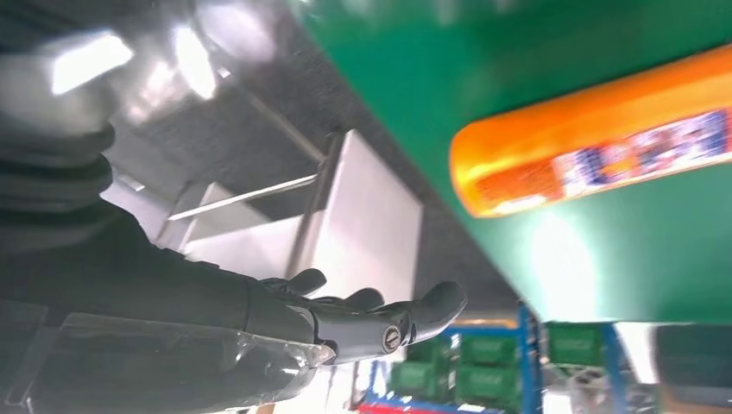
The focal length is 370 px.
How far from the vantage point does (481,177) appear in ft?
1.008

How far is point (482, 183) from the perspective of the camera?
12.22 inches

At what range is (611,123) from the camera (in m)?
0.258

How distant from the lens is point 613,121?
0.842 feet

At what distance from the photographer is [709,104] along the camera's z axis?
232mm

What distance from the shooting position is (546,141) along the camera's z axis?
27.8 centimetres

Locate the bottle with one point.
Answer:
(595, 164)

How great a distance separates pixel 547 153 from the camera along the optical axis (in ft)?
0.919

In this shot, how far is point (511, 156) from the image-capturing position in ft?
0.957
